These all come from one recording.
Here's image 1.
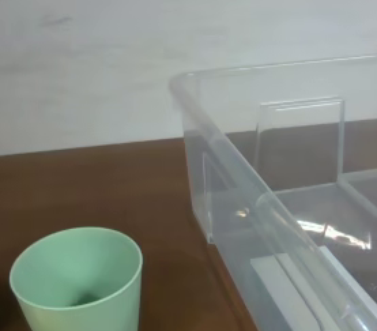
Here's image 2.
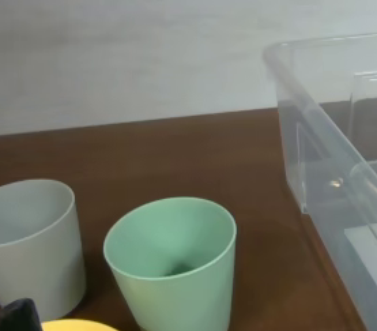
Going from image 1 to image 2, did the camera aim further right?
no
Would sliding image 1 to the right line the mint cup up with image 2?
yes
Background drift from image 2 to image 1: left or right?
left
